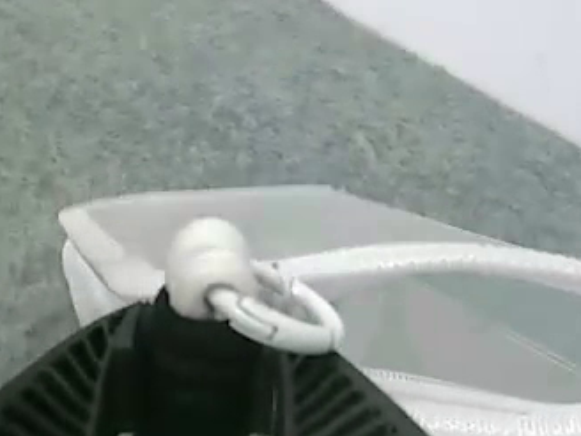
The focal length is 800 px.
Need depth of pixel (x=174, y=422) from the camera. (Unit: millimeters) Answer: 122 millimeters
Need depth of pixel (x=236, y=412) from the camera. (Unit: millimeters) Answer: 122 millimeters
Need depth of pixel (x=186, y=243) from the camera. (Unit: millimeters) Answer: 116 millimeters
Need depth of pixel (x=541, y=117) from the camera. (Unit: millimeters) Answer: 504 millimeters
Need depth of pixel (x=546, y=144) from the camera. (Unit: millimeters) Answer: 480 millimeters
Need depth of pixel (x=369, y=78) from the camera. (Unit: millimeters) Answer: 486 millimeters
